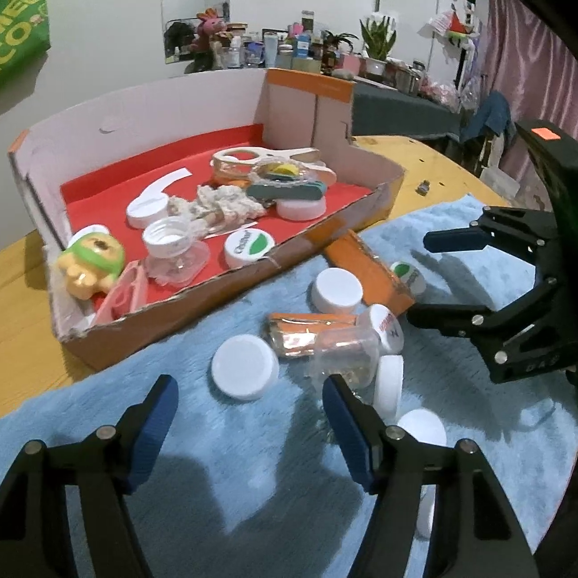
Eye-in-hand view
Considering the gripper fingers open to 50 millimeters, is the plain white bottle cap at pixel (245, 366) too wide to fit between them? Answer: no
The box at pixel (110, 133) is the destination. Which way should the plain white bottle cap at pixel (245, 366) be pushed: left or right? Answer: left
Tell me whether the box at pixel (110, 133) has to head closer to the camera or farther from the camera to reach the plain white bottle cap at pixel (245, 366). Answer: closer
